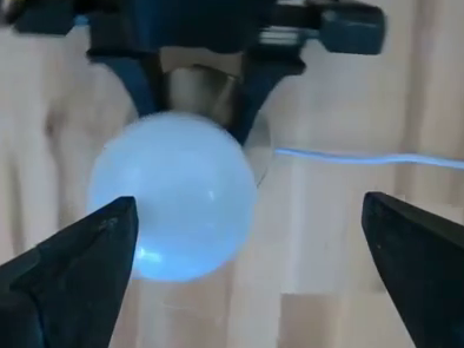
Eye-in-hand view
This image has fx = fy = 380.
Q1. What is the fingertip distance to the white globe? Round it.
A1. 4 cm

